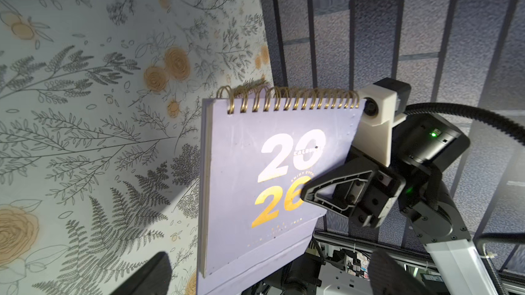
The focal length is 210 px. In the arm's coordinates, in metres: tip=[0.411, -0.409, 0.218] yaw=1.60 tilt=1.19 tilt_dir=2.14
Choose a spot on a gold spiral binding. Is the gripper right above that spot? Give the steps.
Gold spiral binding: pixel (324, 97)
Spot straight below the gripper: (66, 209)
Offset right in the image ≈ 0.079 m
Offset up in the image ≈ 0.086 m
Image right, in the arm's axes = (cos(yaw), sin(yaw)) = (cos(1.60), sin(1.60)) = (-0.029, 1.000)
Image up, in the arm's axes = (-sin(yaw), cos(yaw)) = (-1.000, -0.029)
Move = offset right · image right + offset up · image up = 0.079 · (-0.029, 1.000) + 0.086 · (-1.000, -0.029) = (-0.088, 0.077) m
New position = tip + move = (0.411, -0.409) + (-0.088, 0.077) = (0.323, -0.332) m
Distance to move = √((-0.088)² + 0.077²) = 0.117 m
Lined up (within 0.02 m)? 0.117 ≥ 0.02, so no
